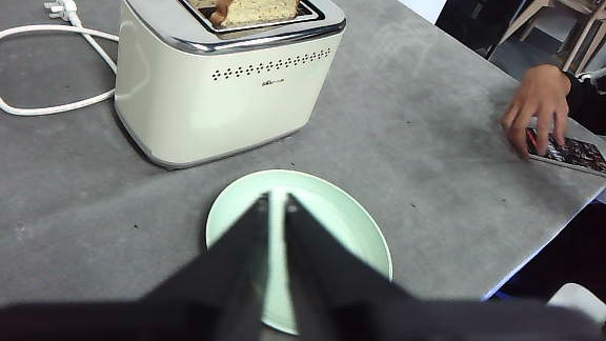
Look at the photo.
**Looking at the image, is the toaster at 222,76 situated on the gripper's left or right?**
left

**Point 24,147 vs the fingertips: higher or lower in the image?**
higher

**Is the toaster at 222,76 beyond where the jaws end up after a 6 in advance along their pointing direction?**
yes

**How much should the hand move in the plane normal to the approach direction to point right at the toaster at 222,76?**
2.2 in to the left; 2.4 in down

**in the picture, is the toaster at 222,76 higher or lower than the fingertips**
higher

